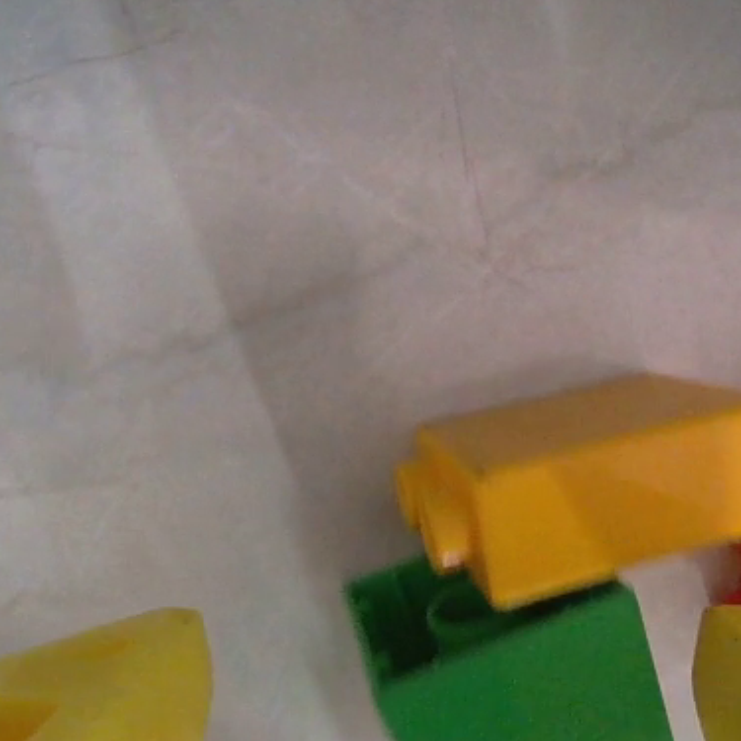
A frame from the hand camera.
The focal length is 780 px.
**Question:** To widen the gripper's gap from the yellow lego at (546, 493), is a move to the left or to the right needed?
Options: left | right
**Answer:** left

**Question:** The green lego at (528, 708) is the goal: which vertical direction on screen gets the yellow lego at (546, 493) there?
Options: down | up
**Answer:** down

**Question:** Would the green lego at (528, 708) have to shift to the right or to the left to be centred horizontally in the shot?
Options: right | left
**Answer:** left

